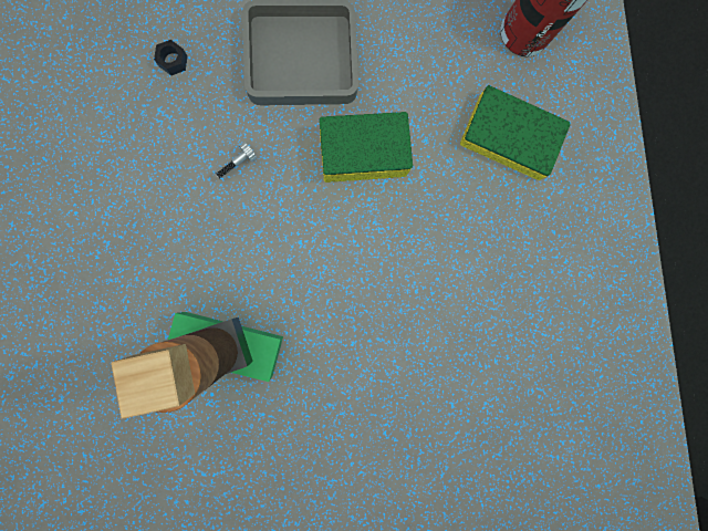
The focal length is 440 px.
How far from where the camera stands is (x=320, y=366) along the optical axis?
1.745ft

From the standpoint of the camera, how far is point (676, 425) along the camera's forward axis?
1.823ft

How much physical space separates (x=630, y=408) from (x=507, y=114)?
39.7 centimetres

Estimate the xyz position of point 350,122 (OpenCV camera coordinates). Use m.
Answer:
(-0.004, -0.166, 0.512)

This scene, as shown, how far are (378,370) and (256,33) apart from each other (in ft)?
1.45

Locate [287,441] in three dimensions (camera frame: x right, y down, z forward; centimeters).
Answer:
(-7.9, 20.9, 52.4)

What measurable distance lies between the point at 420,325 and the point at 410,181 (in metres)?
0.18

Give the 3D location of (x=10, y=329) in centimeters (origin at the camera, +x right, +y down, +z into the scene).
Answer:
(-39.8, 7.4, 51.2)

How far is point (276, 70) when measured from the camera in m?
0.55

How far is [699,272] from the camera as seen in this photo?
1.41 meters

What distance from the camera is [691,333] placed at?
139.2 centimetres

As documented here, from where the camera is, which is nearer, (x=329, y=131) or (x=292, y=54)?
(x=329, y=131)

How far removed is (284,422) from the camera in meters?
0.53

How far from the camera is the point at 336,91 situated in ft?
1.74

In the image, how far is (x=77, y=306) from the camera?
0.52 metres

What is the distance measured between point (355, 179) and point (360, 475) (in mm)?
356

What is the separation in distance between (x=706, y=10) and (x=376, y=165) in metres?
1.66

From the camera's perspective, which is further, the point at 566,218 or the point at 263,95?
the point at 566,218

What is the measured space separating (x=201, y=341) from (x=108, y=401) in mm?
239

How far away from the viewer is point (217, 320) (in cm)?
52.3
